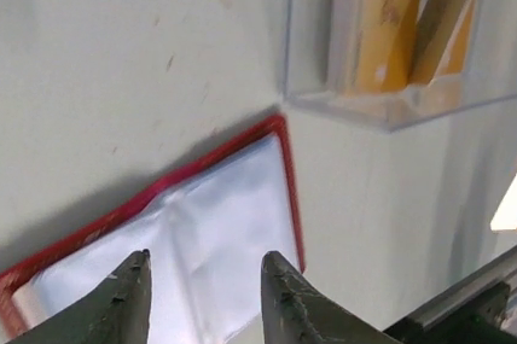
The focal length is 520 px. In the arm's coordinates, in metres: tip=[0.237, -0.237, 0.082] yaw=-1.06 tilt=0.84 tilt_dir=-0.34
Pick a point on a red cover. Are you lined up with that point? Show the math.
Red cover: at (1, 286)
Where the gripper would land if it went straight down: (83, 194)
Error right in the picture ~ -0.037 m
Error up in the picture ~ -0.026 m
Picture right, in the arm's axes = (cos(yaw), sin(yaw)) = (cos(-1.06), sin(-1.06)) = (0.489, -0.872)
Picture up, in the arm's axes = (-sin(yaw), cos(yaw)) = (0.872, 0.489)
Move = error right * picture right + error up * picture up = -0.037 * (0.489, -0.872) + (-0.026) * (0.872, 0.489) = (-0.041, 0.020) m
Goal = tip + move = (0.237, -0.237) + (-0.041, 0.020) = (0.196, -0.217) m
Length of the move = sqrt((-0.041)**2 + 0.020**2) = 0.046 m
Lined up (within 0.02 m)? 0.046 >= 0.02, so no
